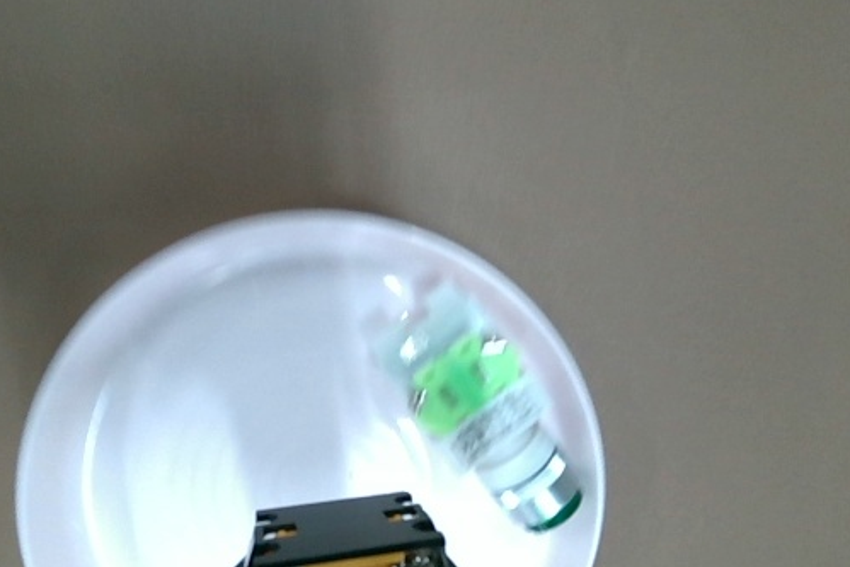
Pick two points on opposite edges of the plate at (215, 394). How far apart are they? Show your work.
Real size ≈ 17.7 cm
Edges: (25, 437), (593, 408)
Size in pixels = √((593 - 25)² + (437 - 408)²) = 569 px
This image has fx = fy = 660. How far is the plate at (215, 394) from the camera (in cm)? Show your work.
Depth = focal length · real size / size in pixels = 660 · 17.7 / 569 = 20.5 cm
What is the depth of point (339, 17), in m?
0.203
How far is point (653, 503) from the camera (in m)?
0.235
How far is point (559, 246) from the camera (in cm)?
21.9
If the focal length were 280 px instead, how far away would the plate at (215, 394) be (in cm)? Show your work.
Depth = focal length · real size / size in pixels = 280 · 17.7 / 569 = 8.7 cm
